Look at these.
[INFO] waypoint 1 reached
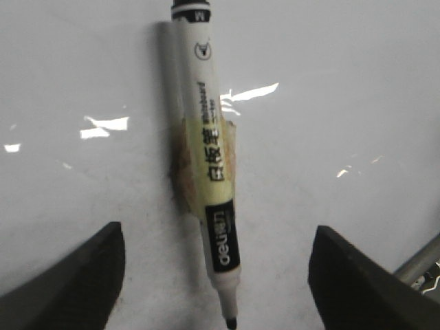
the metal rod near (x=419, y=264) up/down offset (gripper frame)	10.8 cm down
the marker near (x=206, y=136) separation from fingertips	3.9 cm
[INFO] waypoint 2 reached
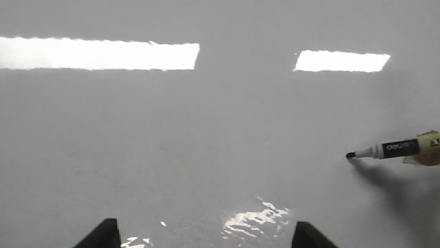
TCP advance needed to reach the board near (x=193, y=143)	14.2 cm
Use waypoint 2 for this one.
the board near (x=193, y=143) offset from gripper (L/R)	0.9 cm to the left
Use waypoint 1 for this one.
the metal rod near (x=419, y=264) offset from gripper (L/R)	16.1 cm to the right
